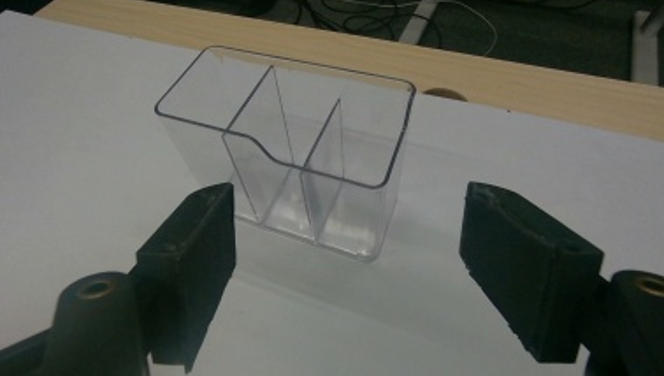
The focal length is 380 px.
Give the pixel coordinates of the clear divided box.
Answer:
(295,151)

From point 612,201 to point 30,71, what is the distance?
550 mm

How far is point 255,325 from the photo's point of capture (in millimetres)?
228

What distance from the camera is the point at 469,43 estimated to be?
1366 mm

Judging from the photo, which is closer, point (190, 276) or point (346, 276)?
point (190, 276)

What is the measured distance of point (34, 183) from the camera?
305 mm

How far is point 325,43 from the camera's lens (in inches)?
16.78

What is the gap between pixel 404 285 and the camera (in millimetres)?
239

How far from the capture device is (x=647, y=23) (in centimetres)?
127.5

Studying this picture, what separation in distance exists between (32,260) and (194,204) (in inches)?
10.31

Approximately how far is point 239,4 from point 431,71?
4.485 feet

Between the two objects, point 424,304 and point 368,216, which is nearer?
point 368,216

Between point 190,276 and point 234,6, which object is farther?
point 234,6

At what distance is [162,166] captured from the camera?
0.306 meters

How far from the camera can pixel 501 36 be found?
1377 millimetres

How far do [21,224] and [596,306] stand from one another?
1.173 ft

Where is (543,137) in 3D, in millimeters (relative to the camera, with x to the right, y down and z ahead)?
(163, -39, 300)

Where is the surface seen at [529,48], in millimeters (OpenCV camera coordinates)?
(677, -480, 1330)
